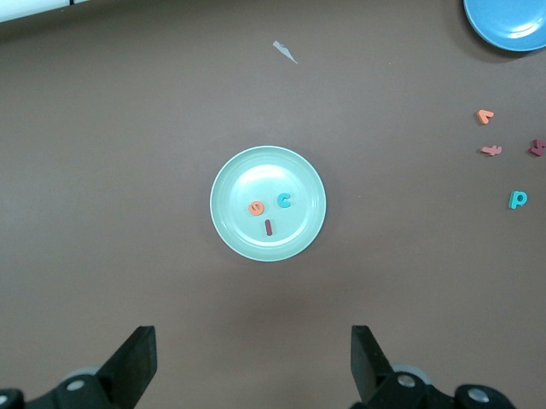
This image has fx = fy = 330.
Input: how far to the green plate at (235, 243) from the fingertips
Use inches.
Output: roughly 16.3 inches
